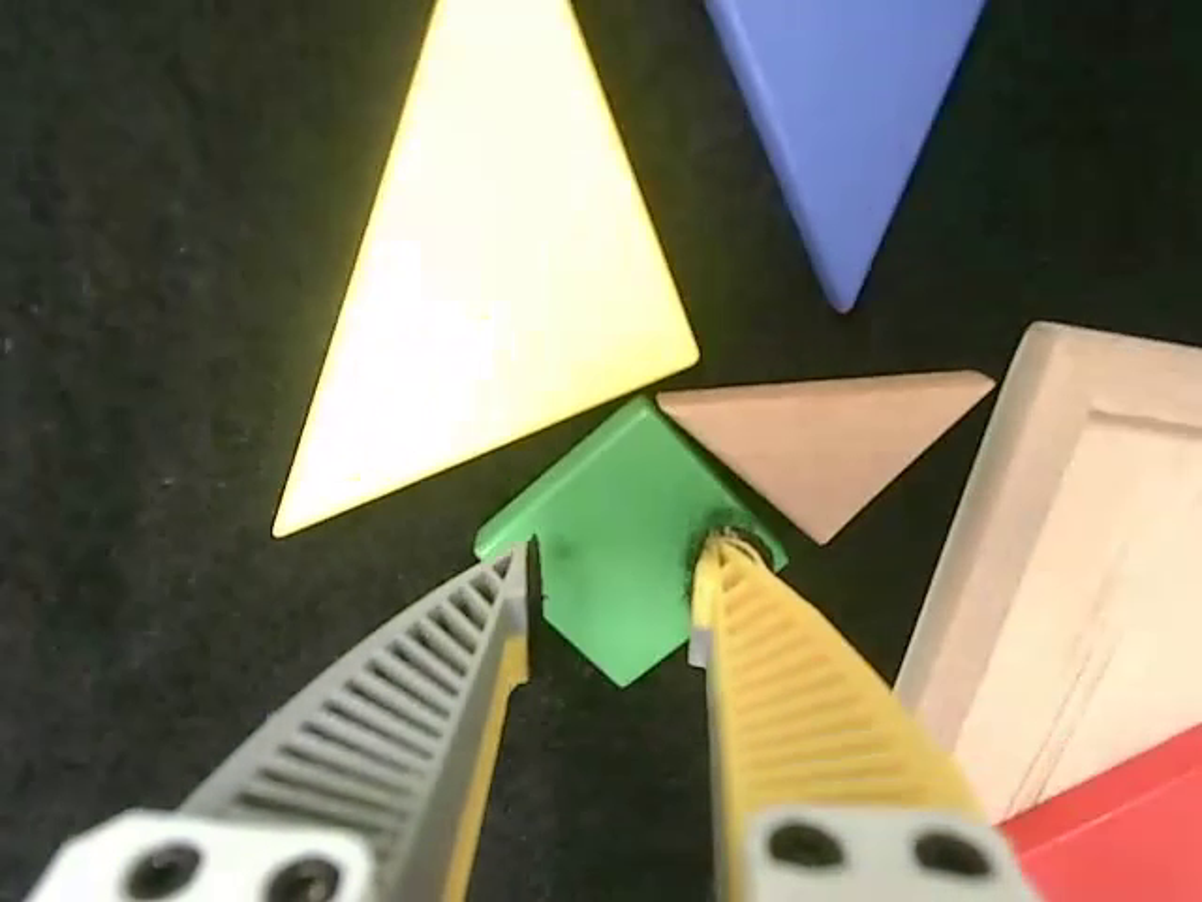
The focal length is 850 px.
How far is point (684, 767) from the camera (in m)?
0.152
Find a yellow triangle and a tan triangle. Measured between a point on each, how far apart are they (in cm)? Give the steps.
Yellow triangle: at (498, 280), depth ~ 11.6 cm
Tan triangle: at (817, 442), depth ~ 12.4 cm
Gap across the image ~ 5.1 cm
Depth gap = 12.4 - 11.6 = 0.8 cm
Straight-line distance = sqrt(gap across the image**2 + depth gap**2) = sqrt(5.1**2 + 0.8**2) = 5.2 cm
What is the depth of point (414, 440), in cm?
12.4
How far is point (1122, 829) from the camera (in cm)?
15.0
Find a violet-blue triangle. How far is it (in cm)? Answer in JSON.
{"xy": [846, 111], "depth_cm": 11.0}
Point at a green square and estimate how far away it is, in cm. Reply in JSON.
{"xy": [620, 517], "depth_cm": 12.5}
